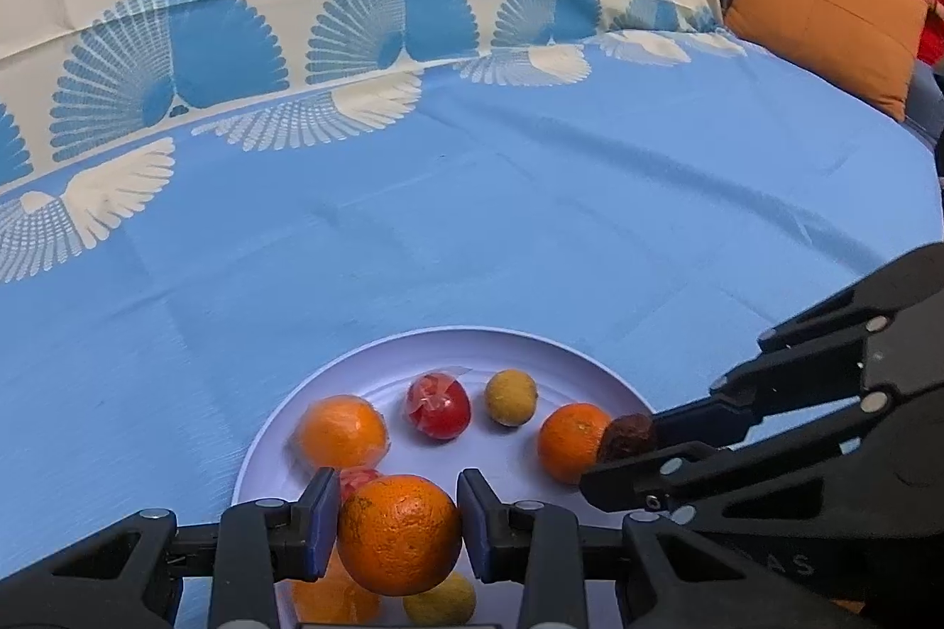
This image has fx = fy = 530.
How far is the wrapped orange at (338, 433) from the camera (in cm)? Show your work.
Physical span ~ 4.3 cm
Edges: (291, 438), (387, 428)
Apparent span = sqrt((387 - 291)**2 + (438 - 428)**2) = 97 px
Depth = focal length * physical span / apparent span = 530 * 4.3 / 97 = 23.5 cm
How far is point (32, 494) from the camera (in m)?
0.234
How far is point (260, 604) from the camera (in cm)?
6.7
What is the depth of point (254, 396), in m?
0.281
